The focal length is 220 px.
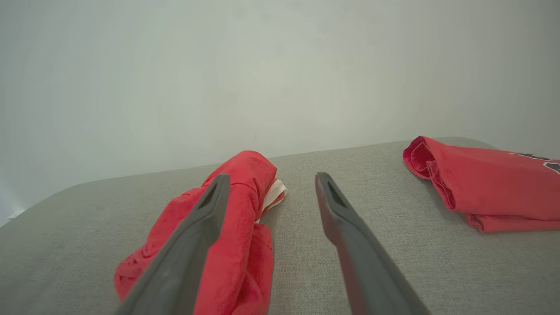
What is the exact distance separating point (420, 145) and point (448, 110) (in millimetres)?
360

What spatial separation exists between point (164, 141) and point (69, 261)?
17.99 inches

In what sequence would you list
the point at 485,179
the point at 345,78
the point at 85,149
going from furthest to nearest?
the point at 85,149, the point at 345,78, the point at 485,179

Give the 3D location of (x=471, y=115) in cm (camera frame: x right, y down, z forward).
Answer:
(51.6, -11.1, 56.3)

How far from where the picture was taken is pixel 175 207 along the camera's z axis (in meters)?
0.219

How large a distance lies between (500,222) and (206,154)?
667mm

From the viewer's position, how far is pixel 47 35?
57.7 cm

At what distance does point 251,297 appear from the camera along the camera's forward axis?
16.9 centimetres

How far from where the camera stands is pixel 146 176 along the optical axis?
504mm

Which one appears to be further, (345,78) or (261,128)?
(261,128)

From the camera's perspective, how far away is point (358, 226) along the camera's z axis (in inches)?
2.95

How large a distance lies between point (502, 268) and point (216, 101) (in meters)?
0.628

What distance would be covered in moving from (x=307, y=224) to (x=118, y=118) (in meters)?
0.703

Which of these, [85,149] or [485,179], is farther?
[85,149]

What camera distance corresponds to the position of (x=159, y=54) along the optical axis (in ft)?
1.876

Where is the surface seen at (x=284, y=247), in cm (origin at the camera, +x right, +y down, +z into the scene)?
(0.5, 10.1, 24.0)

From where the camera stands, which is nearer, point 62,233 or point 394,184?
point 394,184

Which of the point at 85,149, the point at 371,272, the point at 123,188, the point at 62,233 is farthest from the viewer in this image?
the point at 85,149

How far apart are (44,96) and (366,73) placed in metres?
0.995

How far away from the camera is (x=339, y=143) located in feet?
2.073

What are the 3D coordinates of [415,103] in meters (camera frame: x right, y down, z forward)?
(0.361, -0.143, 0.564)

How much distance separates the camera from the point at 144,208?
0.360 m

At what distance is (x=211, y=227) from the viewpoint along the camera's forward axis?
8.5 centimetres
